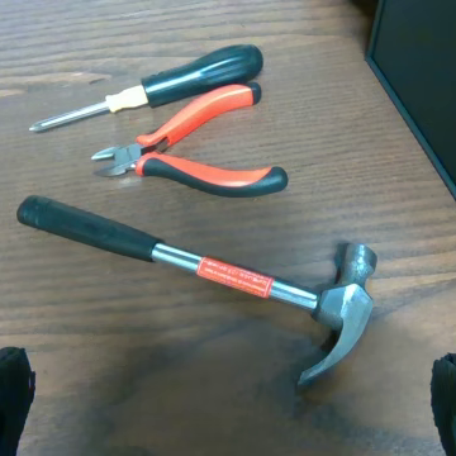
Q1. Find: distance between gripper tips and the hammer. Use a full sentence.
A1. Measured from the fingertips, the hammer is 89 millimetres away.

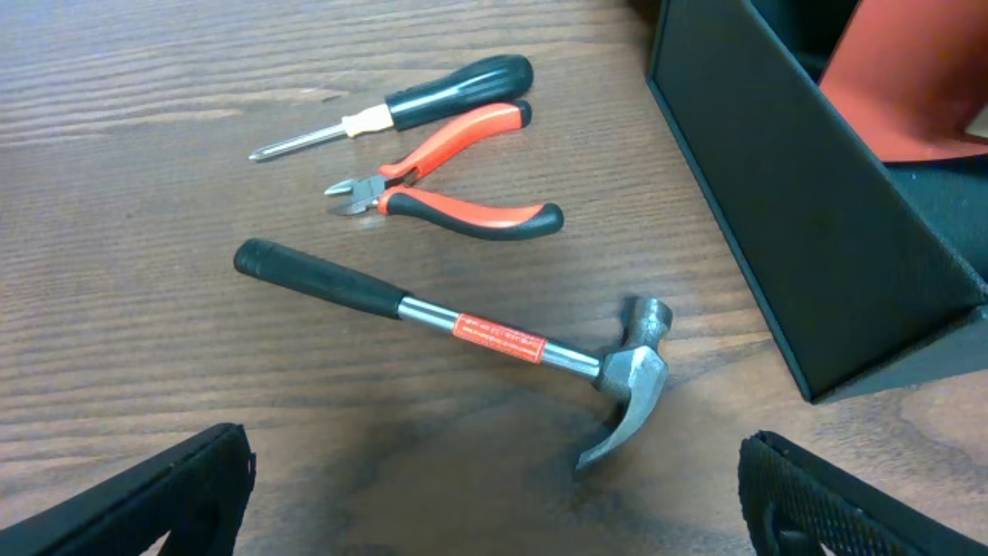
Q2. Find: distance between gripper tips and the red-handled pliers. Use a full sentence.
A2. Measured from the fingertips, the red-handled pliers is 158 millimetres away.

